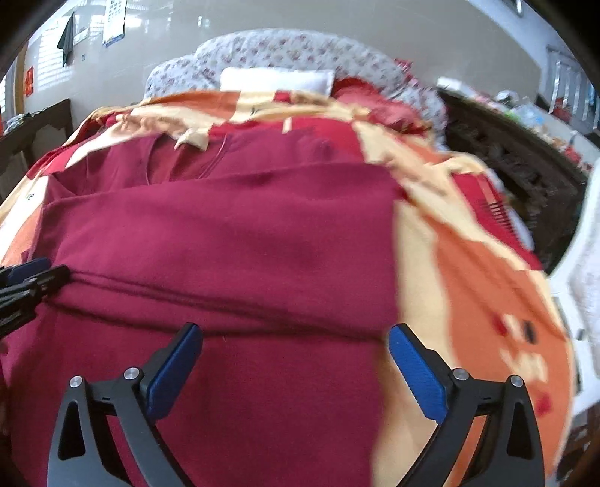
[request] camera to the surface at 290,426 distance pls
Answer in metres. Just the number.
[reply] 0.090
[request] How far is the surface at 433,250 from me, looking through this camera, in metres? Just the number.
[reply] 0.184
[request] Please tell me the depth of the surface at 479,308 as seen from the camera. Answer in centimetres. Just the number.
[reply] 16.1
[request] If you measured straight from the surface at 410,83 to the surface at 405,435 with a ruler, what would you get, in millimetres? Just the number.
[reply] 1129
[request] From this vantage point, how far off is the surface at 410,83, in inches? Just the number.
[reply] 27.0
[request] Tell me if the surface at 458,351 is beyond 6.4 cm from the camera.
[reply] Yes.
